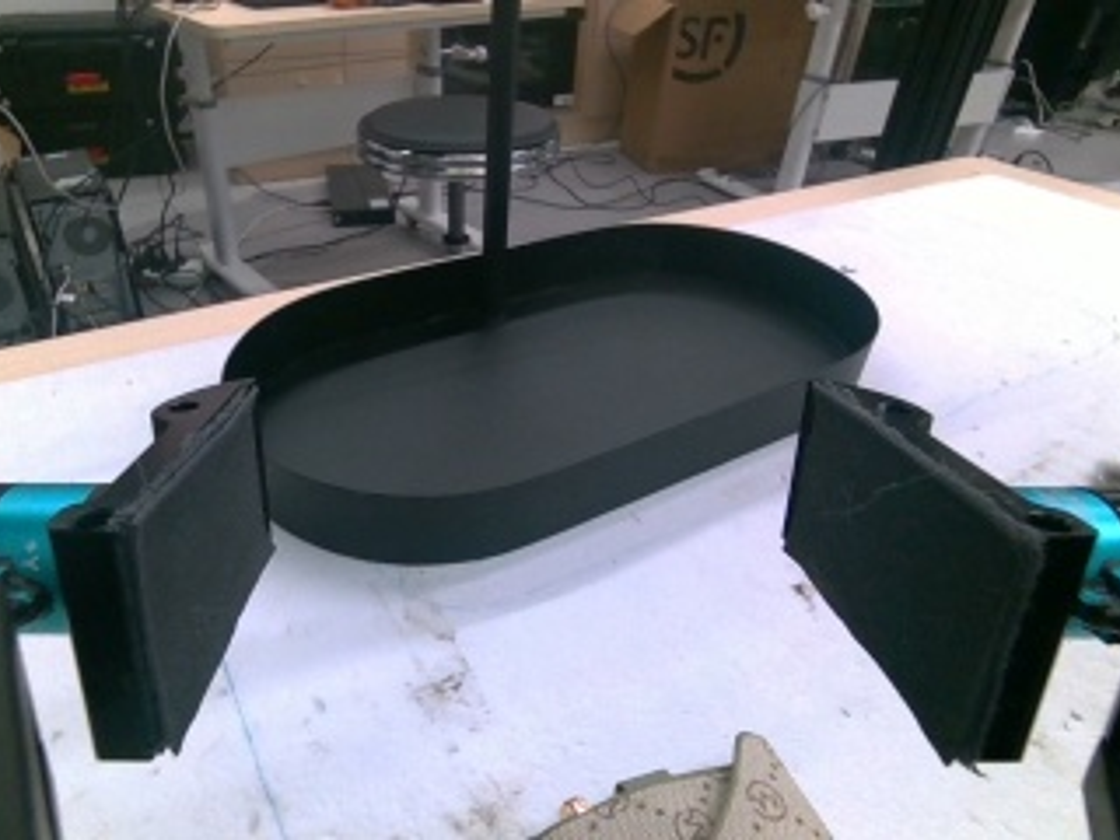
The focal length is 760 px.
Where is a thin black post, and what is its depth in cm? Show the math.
Position in the image: (964, 43)
Opposite edges: (905, 74), (965, 93)
Size in the image = sqrt((965 - 905)^2 + (93 - 74)^2) = 63 px
Actual size ≈ 10.3 cm
Depth = focal length * actual size / size in the image = 760 * 10.3 / 63 = 124.3 cm
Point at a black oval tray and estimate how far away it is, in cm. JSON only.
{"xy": [502, 393], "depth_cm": 33.1}
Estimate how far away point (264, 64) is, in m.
1.910
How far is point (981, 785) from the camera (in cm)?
19.2
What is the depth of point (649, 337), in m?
0.375
